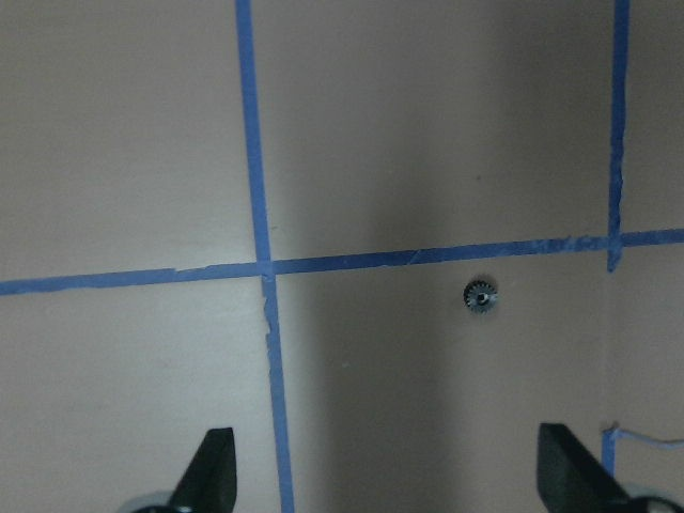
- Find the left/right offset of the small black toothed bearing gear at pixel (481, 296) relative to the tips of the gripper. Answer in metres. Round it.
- Right 0.08 metres.
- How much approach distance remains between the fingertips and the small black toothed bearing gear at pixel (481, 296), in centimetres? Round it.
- About 19 centimetres.
